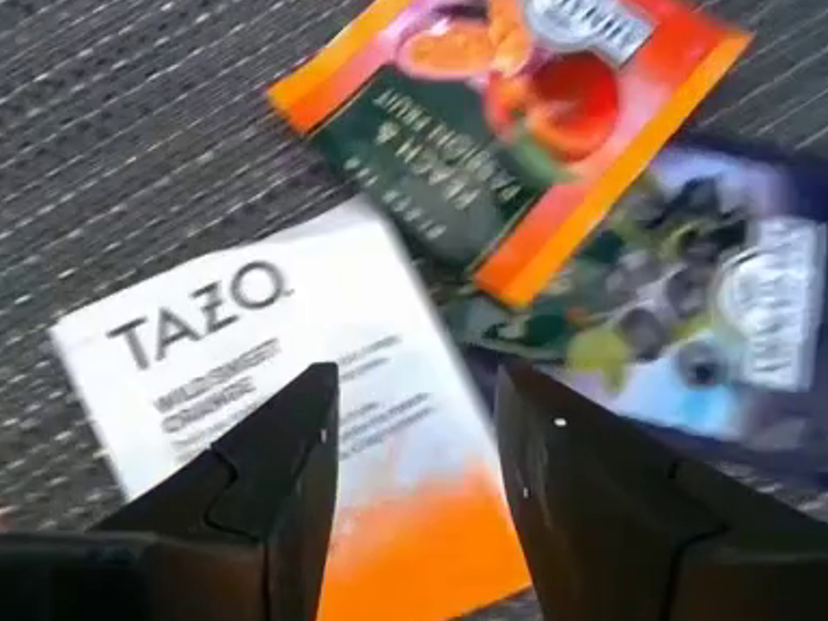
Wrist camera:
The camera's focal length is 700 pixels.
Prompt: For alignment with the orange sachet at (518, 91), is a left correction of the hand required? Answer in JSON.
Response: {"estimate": false}

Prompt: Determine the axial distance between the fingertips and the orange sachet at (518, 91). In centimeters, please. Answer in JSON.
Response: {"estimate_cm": 4.9}

